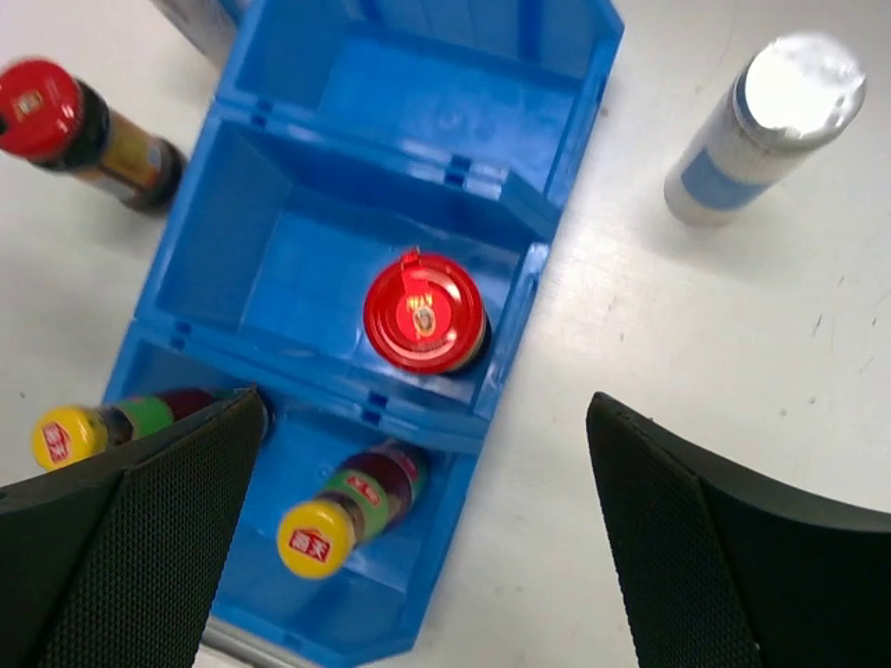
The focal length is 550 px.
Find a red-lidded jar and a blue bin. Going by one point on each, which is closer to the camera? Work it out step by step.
Red-lidded jar: pixel (57, 124), depth: about 34.2 cm
Blue bin: pixel (425, 105), depth: about 45.1 cm
Compare the depths: 34.2 < 45.1
Answer: red-lidded jar
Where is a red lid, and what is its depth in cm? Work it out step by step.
Pixel: (425, 316)
Opposite edges: (382, 272), (468, 358)
Size in pixels = sqrt((468 - 382)^2 + (358 - 272)^2) = 122 px
Actual size: about 6.7 cm
Depth = focal length * actual size / size in pixels = 550 * 6.7 / 122 = 30.2 cm
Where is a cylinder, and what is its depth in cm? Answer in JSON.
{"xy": [799, 91], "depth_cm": 27.2}
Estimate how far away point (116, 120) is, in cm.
38.1
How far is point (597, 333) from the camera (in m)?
0.42
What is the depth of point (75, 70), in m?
0.50
